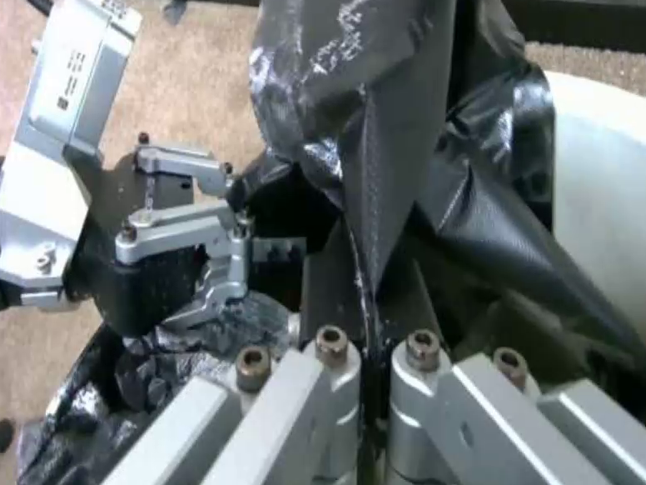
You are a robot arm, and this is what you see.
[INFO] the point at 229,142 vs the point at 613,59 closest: the point at 613,59
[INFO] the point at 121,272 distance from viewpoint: 190 millimeters
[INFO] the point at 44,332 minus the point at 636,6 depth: 223 millimeters
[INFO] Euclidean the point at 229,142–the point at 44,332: 365 millimeters
